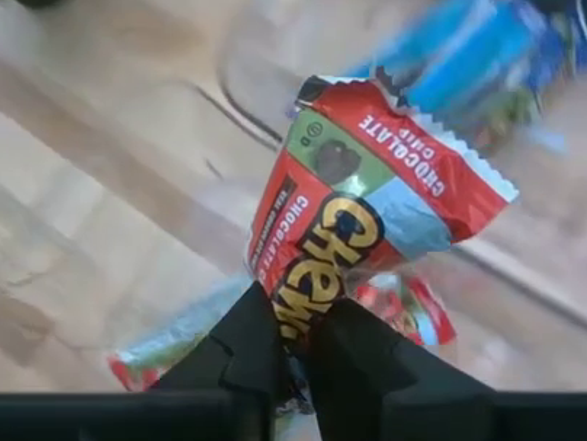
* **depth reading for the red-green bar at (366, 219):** 8 cm
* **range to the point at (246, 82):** 31 cm
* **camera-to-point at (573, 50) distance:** 27 cm
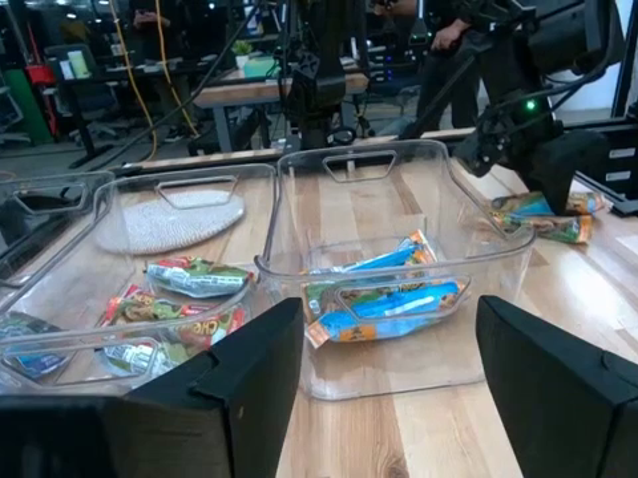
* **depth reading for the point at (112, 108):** 392 cm
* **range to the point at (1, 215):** 65 cm
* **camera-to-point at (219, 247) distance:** 53 cm
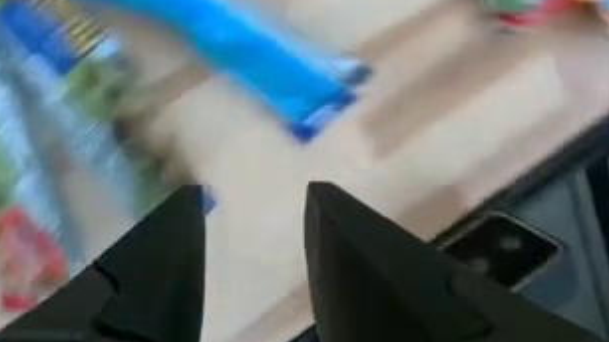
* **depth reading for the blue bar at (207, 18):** 24 cm
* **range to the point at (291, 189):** 30 cm
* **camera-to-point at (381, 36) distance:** 30 cm
